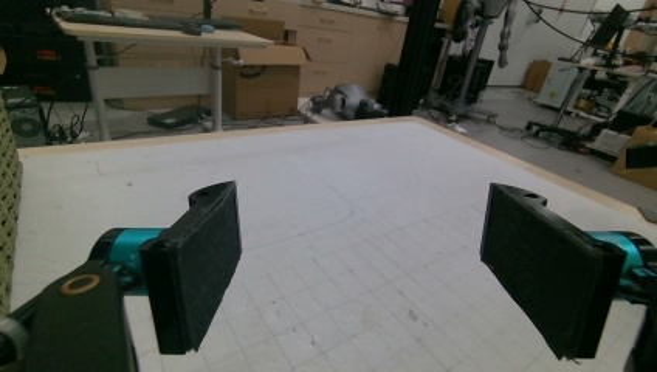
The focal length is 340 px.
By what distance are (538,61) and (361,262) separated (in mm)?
6027

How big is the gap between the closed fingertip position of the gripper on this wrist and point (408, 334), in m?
0.144

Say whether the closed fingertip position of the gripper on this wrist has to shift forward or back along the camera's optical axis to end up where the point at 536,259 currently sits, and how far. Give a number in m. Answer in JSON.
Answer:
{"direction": "back", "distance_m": 0.034}

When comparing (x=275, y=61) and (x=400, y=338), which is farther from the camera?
(x=275, y=61)

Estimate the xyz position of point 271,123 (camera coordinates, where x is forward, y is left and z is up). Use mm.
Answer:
(2482, 419, 463)

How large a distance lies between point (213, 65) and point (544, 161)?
248.1 cm

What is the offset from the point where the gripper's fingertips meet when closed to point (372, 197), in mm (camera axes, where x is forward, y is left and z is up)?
(260, -39, -5)

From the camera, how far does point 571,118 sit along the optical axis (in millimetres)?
3688

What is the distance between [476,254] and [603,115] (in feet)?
13.980

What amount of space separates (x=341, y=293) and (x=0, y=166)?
0.265 m

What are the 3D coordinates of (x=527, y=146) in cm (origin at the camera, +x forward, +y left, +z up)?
(289.1, -171.9, 34.2)

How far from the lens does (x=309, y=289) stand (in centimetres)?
24.1

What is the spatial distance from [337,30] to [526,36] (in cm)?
332.8

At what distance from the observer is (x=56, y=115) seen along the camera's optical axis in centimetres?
203.5

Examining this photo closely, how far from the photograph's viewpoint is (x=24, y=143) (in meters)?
1.298

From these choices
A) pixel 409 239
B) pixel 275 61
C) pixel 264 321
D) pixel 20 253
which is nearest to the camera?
pixel 264 321

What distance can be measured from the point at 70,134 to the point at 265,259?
206.5cm

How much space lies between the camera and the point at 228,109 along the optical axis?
246.7 centimetres

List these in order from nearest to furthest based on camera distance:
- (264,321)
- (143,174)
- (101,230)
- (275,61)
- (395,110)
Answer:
(264,321) < (101,230) < (143,174) < (395,110) < (275,61)

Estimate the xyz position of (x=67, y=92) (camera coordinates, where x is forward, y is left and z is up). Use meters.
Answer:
(2.226, 1.745, 0.627)

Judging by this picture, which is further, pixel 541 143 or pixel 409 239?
pixel 541 143

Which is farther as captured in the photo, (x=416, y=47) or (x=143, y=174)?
(x=416, y=47)

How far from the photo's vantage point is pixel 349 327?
0.710 ft

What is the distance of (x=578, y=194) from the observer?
1.529ft

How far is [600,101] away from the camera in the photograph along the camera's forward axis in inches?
139.93

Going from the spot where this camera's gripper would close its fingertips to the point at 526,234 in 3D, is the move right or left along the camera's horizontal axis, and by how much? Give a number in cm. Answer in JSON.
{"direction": "right", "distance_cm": 4.0}

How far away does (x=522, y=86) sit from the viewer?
5.209m
